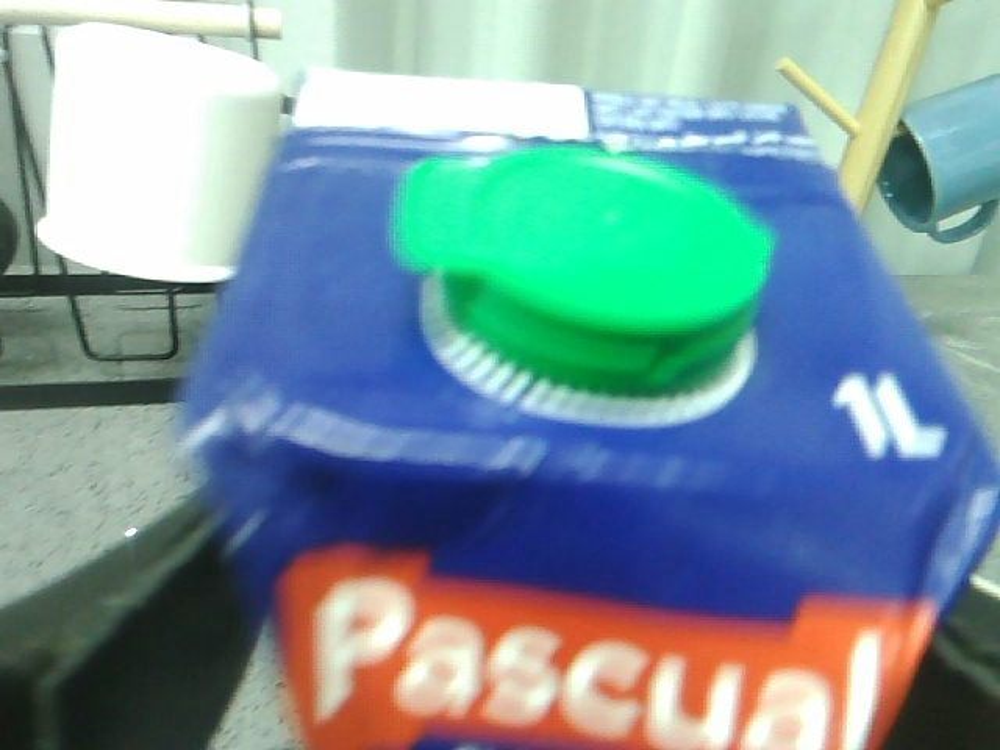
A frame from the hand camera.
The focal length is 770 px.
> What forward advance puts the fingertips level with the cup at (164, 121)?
0.199 meters
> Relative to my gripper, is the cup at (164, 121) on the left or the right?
left
